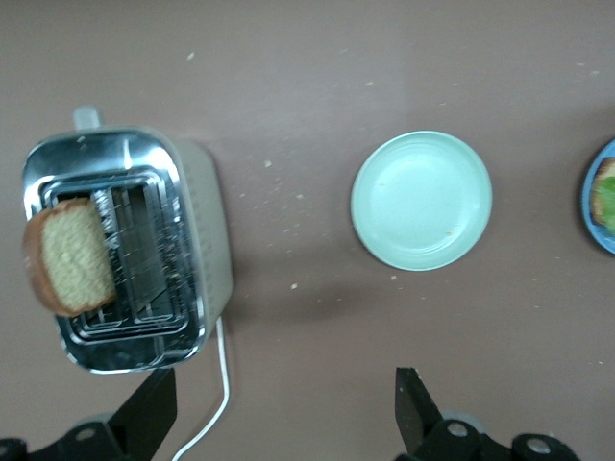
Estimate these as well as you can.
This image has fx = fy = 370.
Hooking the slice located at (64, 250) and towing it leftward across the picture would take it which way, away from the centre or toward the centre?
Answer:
Away from the centre
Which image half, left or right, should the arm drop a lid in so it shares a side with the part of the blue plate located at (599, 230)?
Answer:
Right
